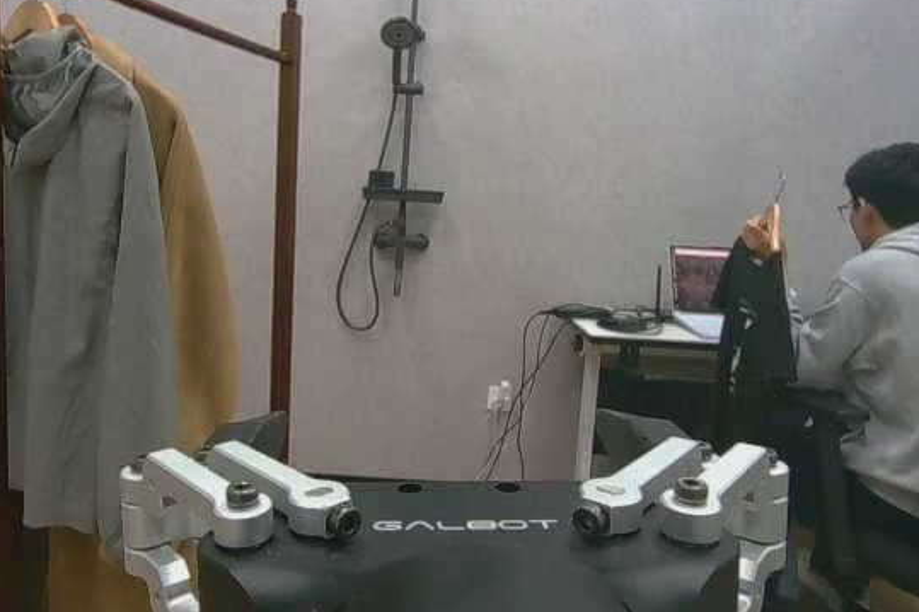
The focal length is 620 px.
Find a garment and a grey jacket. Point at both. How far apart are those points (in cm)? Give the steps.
Garment: pixel (877, 341), depth ≈ 123.5 cm
Grey jacket: pixel (92, 401), depth ≈ 76.4 cm
Offset in the image plane ≈ 135.7 cm
Depth offset = 123.5 − 76.4 = 47.1 cm
Straight-line distance = √(offset in the image plane² + depth offset²) = √(135.7² + 47.1²) = 143.6 cm
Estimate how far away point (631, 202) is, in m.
2.122
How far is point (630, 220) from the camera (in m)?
2.129
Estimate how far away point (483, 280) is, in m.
2.161
